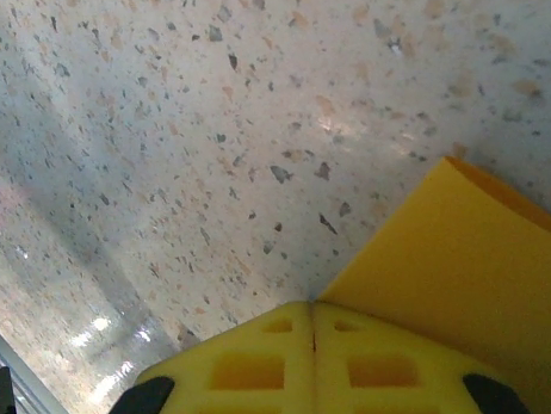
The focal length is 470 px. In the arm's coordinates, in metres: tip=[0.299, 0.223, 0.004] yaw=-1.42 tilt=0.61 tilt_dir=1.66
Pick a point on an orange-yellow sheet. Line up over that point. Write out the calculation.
Orange-yellow sheet: pixel (469, 266)
Spot straight below the gripper: (317, 324)
Gap right in the picture ≈ 0.028 m
Gap up in the picture ≈ 0.028 m
Picture right, in the arm's axes = (cos(yaw), sin(yaw)) = (cos(-1.42), sin(-1.42)) = (0.150, -0.989)
Picture up, in the arm's axes = (-sin(yaw), cos(yaw)) = (0.989, 0.150)
Move = gap right × picture right + gap up × picture up = 0.028 × (0.150, -0.989) + 0.028 × (0.989, 0.150) = (0.032, -0.023) m
New position = tip + move = (0.299, 0.223) + (0.032, -0.023) = (0.331, 0.200) m
Distance to move = √(0.032² + (-0.023)²) = 0.039 m
Already lined up (within 0.02 m)? 0.039 ≥ 0.02, so no
